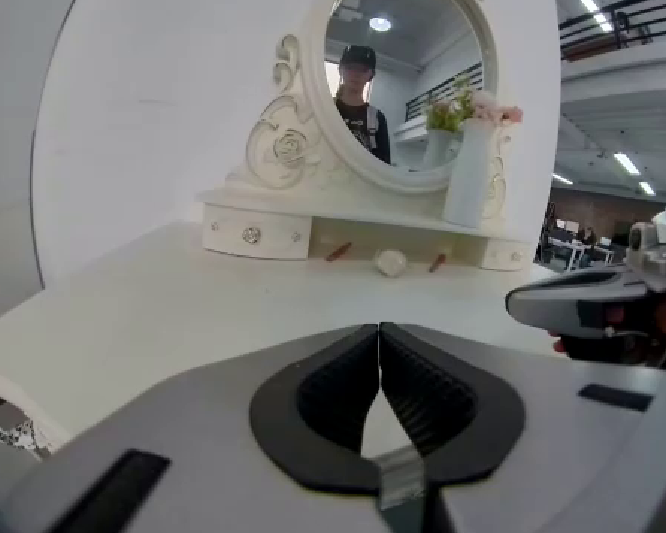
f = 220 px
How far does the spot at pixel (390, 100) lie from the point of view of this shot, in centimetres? 40.2 centimetres
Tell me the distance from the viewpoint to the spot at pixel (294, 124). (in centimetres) 38.5 centimetres
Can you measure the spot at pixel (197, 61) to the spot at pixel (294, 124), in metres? 0.257 metres
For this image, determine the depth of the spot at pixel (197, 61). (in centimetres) 32.2 centimetres
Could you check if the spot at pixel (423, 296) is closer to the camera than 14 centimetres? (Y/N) N
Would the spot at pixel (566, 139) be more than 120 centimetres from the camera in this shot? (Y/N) Y
